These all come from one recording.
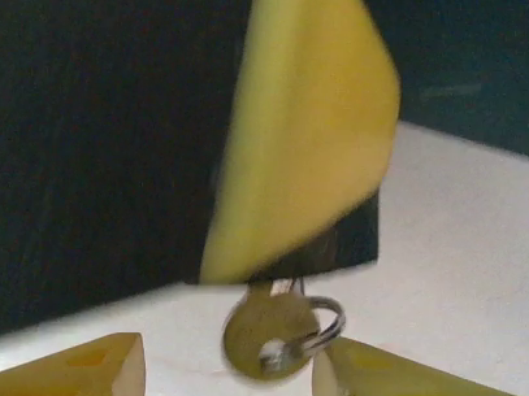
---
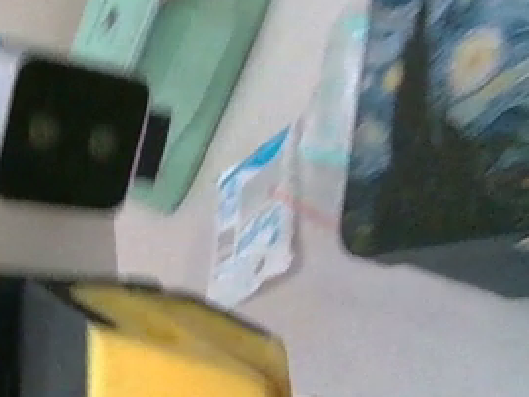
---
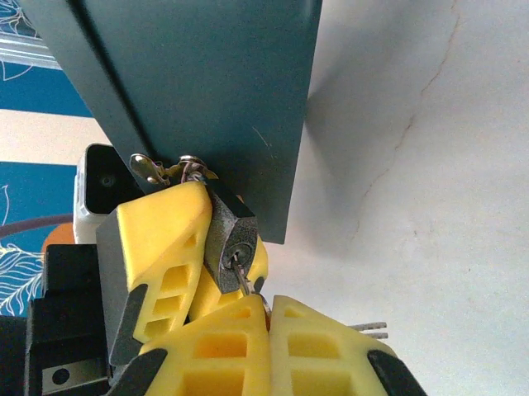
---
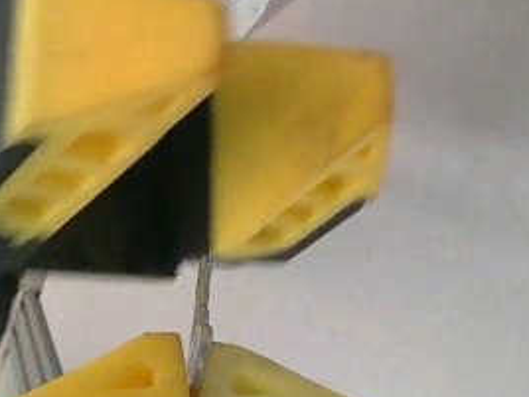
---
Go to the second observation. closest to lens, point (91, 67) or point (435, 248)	Point (91, 67)
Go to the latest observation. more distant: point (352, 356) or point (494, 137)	Point (352, 356)
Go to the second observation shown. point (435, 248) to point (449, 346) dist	10.0 cm
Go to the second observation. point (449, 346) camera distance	33.6 cm
